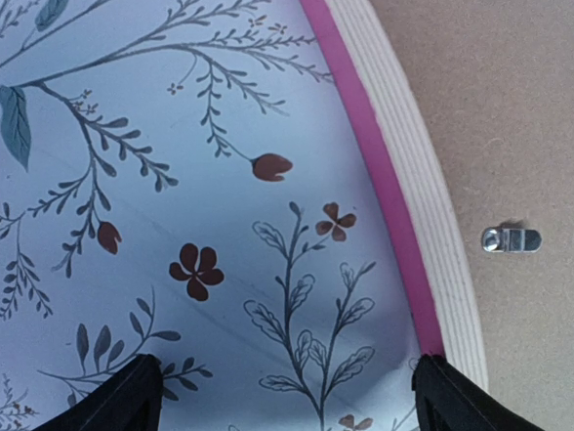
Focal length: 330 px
I'm checking: the surface at <168, 14> further than 20 cm from the camera? Answer: no
I'm checking: the surface at <367, 187> further than 18 cm from the camera? Answer: no
I'm checking: the surface at <106, 397> further than 4.2 cm from the camera? Answer: yes
I'm checking: the surface at <213, 247> further than 20 cm from the camera? Answer: no
I'm checking: the surface at <37, 329> further than 20 cm from the camera? Answer: no
